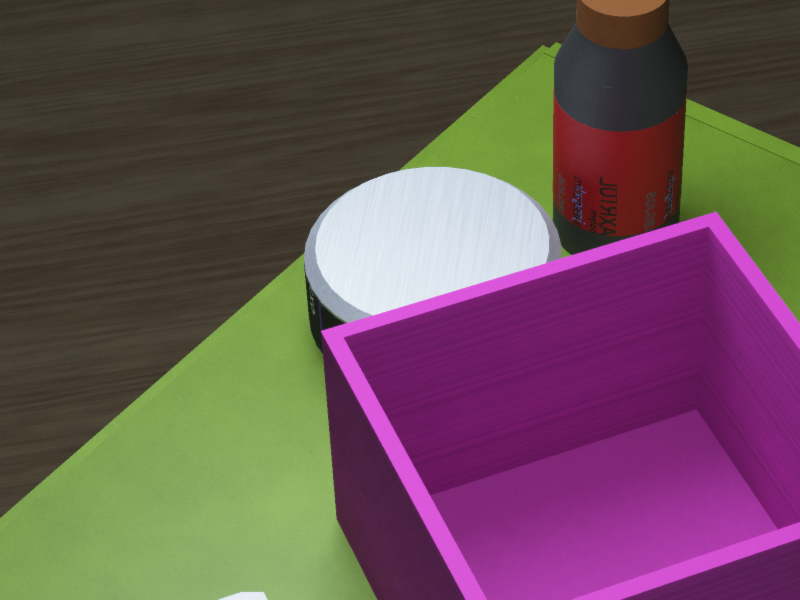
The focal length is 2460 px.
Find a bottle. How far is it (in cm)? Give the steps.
Position in the image: (617, 124)
Edges: (553, 127), (684, 127)
Size in the image = 684 - 553 = 131 px
Actual size ≈ 4.4 cm
Distance from the camera = focal length · actual size / size in the image = 2460 · 4.4 / 131 = 82.6 cm
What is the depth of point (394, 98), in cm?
267.4
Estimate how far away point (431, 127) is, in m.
2.636
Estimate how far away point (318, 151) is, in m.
2.615
